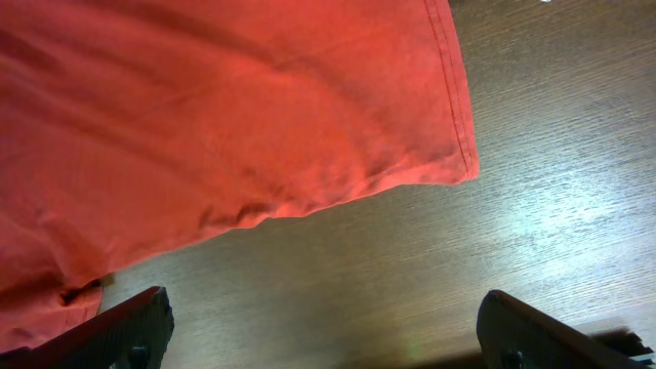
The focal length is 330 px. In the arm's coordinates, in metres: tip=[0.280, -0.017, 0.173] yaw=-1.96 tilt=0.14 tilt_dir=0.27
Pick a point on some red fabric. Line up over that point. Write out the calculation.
Red fabric: at (206, 116)
Spot straight below the gripper: (346, 156)
Error right in the picture ≈ -0.115 m
Error up in the picture ≈ 0.031 m
Picture right, in the arm's axes = (cos(yaw), sin(yaw)) = (cos(-1.96), sin(-1.96)) = (-0.379, -0.925)
Picture up, in the arm's axes = (-sin(yaw), cos(yaw)) = (0.925, -0.379)
Move = error right × picture right + error up × picture up = -0.115 × (-0.379, -0.925) + 0.031 × (0.925, -0.379) = (0.072, 0.095) m
Goal = tip + move = (0.280, -0.017) + (0.072, 0.095) = (0.352, 0.078) m
Length of the move = √(0.072² + 0.095²) = 0.119 m
Lined up before moving (within 0.02 m)? 0.119 ≥ 0.02, so no
